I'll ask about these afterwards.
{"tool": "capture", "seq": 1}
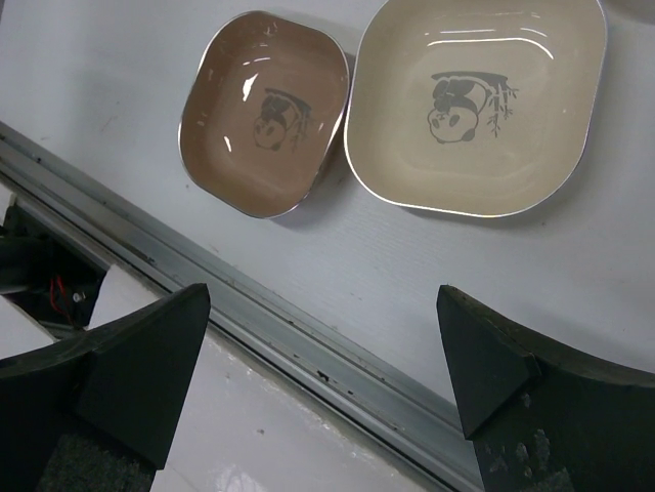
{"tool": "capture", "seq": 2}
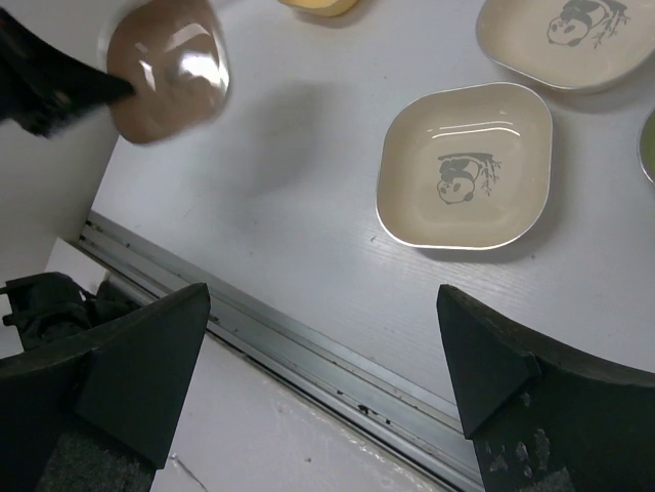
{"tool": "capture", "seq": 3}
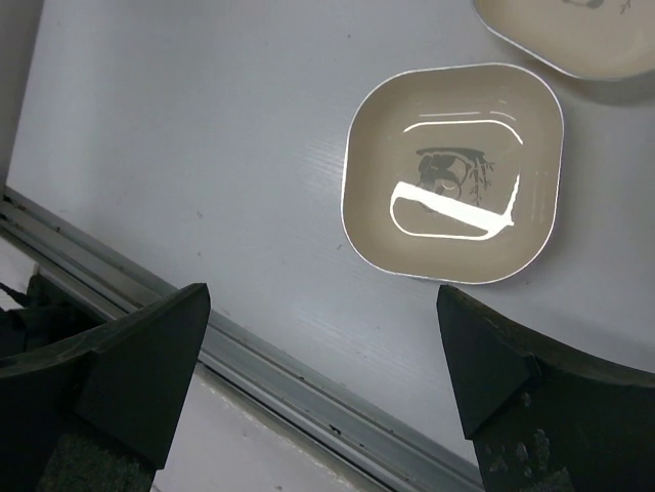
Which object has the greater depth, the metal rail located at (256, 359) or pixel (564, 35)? The metal rail located at (256, 359)
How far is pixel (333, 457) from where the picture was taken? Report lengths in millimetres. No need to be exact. 343 mm
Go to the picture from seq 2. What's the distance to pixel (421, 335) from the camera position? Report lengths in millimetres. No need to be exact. 355 mm
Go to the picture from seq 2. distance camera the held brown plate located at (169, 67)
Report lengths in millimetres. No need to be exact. 401 mm
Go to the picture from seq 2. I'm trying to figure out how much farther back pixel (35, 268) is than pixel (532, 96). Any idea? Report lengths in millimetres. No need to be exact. 389 mm
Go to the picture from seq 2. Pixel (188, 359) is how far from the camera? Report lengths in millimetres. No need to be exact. 129 mm
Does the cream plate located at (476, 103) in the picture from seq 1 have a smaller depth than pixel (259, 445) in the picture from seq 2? Yes
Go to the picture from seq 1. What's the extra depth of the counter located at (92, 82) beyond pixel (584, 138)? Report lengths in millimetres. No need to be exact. 230 mm
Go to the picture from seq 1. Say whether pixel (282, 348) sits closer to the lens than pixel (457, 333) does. No
